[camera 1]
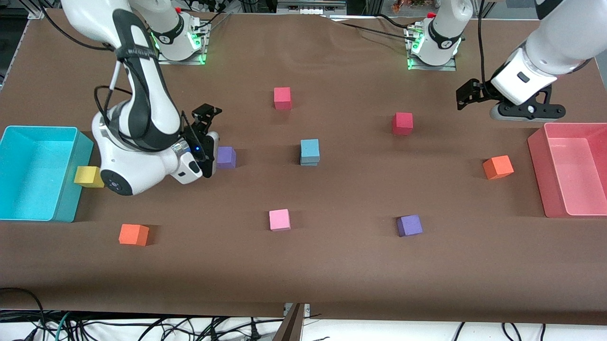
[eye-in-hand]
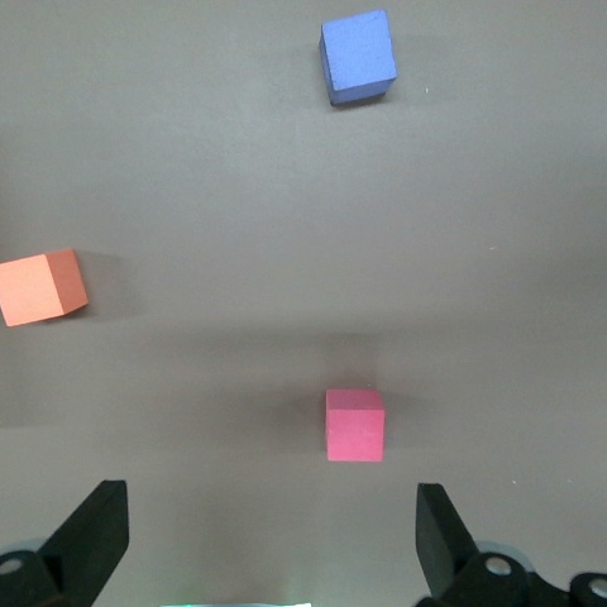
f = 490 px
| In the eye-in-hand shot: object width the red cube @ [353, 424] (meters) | 0.06 |
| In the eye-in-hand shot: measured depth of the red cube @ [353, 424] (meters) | 0.51 |
